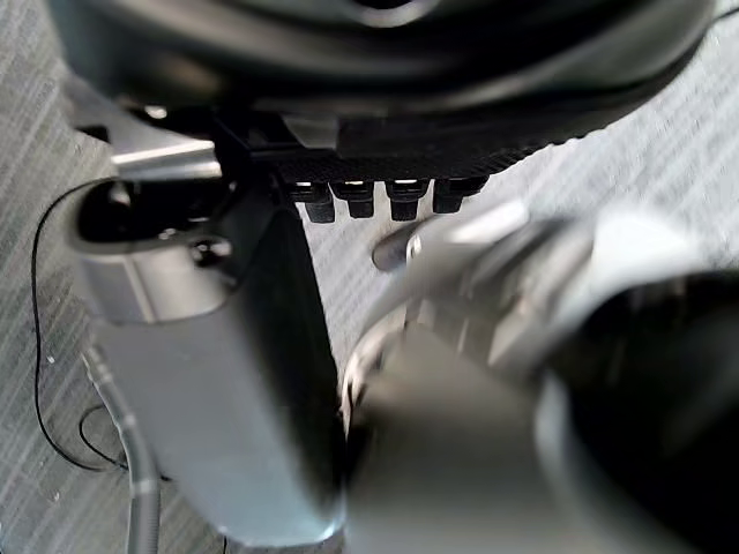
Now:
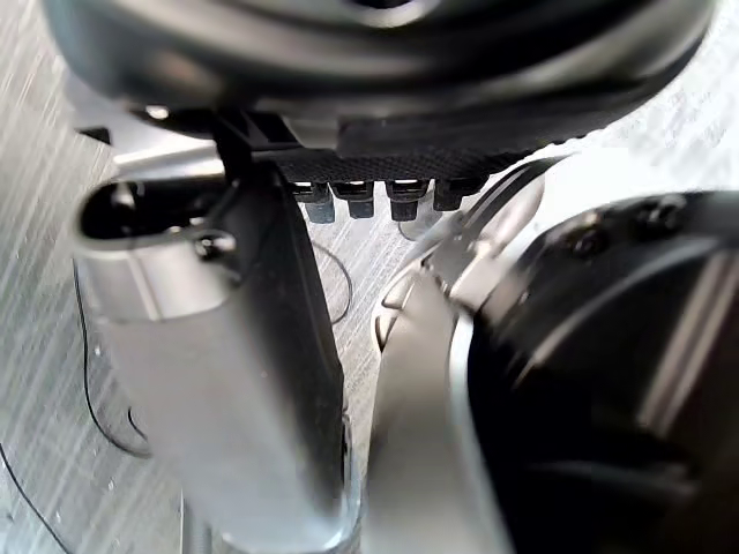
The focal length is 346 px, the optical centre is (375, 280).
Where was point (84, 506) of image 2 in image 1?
[29, 515]
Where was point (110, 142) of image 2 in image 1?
on the gripper
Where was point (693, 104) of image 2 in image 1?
[654, 166]
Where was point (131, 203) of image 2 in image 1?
on the gripper
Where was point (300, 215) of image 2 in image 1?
on the gripper
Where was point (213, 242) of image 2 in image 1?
on the gripper
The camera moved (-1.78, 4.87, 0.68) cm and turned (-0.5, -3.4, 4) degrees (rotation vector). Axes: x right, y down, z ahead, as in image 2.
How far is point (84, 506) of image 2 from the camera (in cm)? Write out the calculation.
Match in image 1: (29, 515)
Lens distortion: too large to triangulate
Depth ~ 76.1 cm
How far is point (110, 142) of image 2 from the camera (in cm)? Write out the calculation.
Match in image 1: it moves with the camera, so can't triangulate
Depth ~ 4.8 cm
